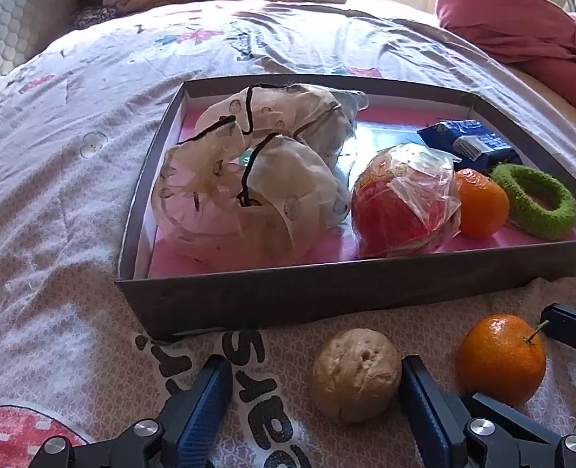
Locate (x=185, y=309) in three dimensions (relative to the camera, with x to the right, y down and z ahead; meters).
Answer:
(-0.039, 0.028, 0.121)

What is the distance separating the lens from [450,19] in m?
0.68

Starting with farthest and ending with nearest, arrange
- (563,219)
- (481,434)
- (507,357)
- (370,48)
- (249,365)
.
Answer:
1. (370,48)
2. (563,219)
3. (249,365)
4. (507,357)
5. (481,434)

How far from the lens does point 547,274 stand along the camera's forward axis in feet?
0.49

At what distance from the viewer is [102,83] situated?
0.34 meters

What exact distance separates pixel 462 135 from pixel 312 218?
0.533ft

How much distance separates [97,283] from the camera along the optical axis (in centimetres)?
14.7

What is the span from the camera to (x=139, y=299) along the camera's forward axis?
115 mm

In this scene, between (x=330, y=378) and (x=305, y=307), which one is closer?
(x=330, y=378)

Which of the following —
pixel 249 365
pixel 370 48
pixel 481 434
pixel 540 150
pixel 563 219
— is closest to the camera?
pixel 481 434

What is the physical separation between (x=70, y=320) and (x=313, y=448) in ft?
0.41

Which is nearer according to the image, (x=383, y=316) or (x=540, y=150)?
(x=383, y=316)

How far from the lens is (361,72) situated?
38.8 cm

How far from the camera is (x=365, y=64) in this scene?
1.347ft

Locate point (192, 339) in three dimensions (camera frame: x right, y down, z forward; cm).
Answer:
(-3.9, 4.2, 12.6)

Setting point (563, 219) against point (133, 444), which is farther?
point (563, 219)

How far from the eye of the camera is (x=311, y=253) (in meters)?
0.16

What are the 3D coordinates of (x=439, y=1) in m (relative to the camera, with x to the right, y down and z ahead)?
(0.404, -0.686, 0.718)

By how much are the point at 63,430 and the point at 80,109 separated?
1.054 feet

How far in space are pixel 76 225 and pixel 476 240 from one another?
0.24m

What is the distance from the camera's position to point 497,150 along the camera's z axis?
211mm

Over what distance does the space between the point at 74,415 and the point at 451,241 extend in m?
0.20

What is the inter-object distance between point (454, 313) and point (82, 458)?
157 millimetres
